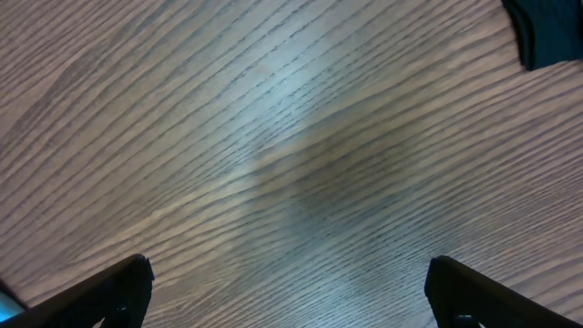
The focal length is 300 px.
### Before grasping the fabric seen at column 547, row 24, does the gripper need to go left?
No.

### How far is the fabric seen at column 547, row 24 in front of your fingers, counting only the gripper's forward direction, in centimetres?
11.8 centimetres.

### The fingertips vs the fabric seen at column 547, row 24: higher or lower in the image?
Lower.

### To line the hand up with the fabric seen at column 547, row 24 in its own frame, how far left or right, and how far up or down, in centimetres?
15.0 centimetres right; 7.4 centimetres up.

